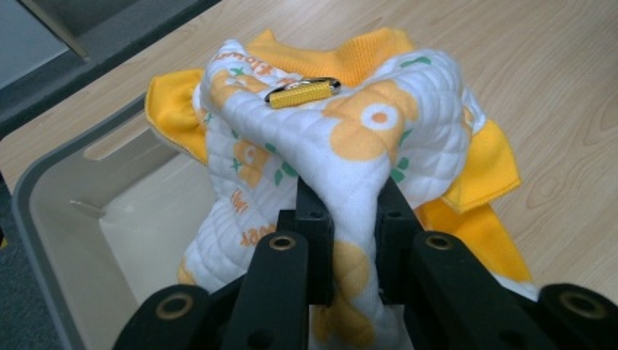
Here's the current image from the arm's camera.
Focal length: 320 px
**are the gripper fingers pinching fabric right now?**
yes, they are

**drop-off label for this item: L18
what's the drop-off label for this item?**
The drop-off label is L18.

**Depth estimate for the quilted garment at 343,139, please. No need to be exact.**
0.09 m

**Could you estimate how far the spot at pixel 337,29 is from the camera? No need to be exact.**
0.41 m

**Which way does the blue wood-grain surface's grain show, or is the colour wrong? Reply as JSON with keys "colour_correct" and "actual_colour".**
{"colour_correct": false, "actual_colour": "light tan"}

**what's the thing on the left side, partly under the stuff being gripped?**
an empty-looking plastic bin

